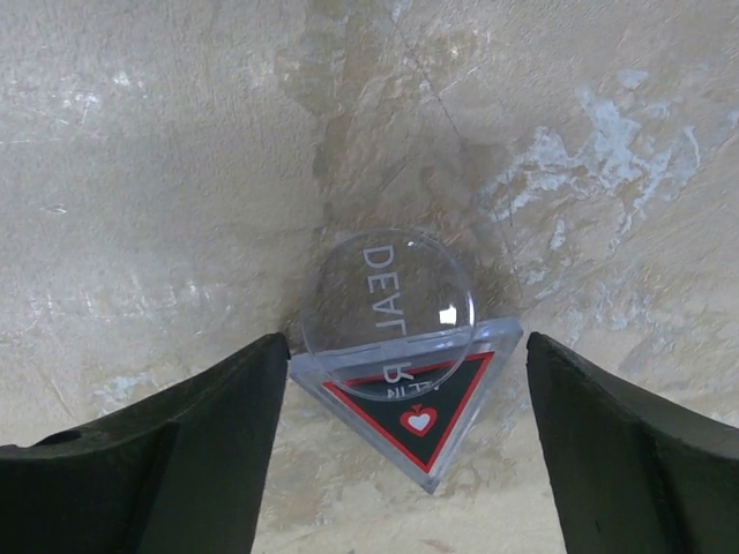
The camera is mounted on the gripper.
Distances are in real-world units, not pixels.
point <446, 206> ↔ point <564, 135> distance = 3.7 cm.
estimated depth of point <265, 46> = 12.1 cm.
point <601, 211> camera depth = 14.3 cm.
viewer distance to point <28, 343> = 15.2 cm.
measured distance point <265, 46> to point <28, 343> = 10.9 cm.
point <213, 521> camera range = 9.4 cm.
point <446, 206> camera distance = 14.0 cm.
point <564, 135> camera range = 13.3 cm.
